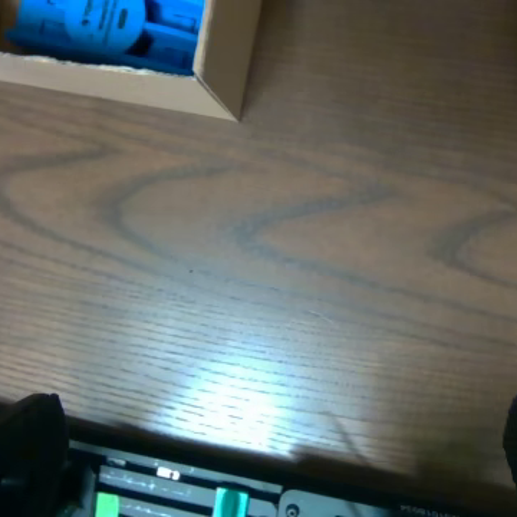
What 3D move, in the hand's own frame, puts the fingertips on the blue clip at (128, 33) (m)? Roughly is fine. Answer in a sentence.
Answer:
In the end effector's own frame, reaching the blue clip at (128, 33) takes a move of 0.10 m to the left, 0.08 m up and 0.25 m forward.
